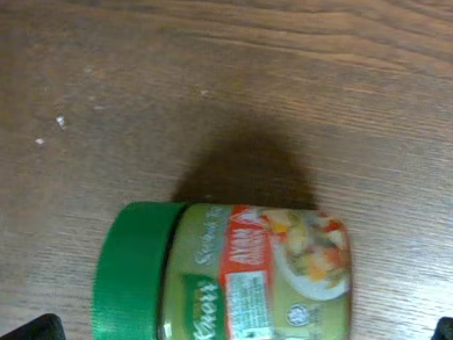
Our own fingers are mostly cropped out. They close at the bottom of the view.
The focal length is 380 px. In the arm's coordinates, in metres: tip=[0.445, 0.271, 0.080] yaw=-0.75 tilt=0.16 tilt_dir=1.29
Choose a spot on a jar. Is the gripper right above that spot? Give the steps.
Jar: at (222, 303)
Going straight down, the gripper lands at: (253, 280)
Error right in the image ≈ -0.009 m
Error up in the image ≈ -0.007 m
Image right, in the arm's axes = (cos(yaw), sin(yaw)) = (cos(-0.75), sin(-0.75)) = (0.732, -0.682)
Image up, in the arm's axes = (-sin(yaw), cos(yaw)) = (0.682, 0.732)
Move = error right × image right + error up × image up = -0.009 × (0.732, -0.682) + (-0.007) × (0.682, 0.732) = (-0.011, 0.001) m
New position = tip + move = (0.445, 0.271) + (-0.011, 0.001) = (0.434, 0.272) m
Length of the move = √((-0.011)² + 0.001²) = 0.011 m
Lined up (within 0.02 m)? 0.011 < 0.02, so yes
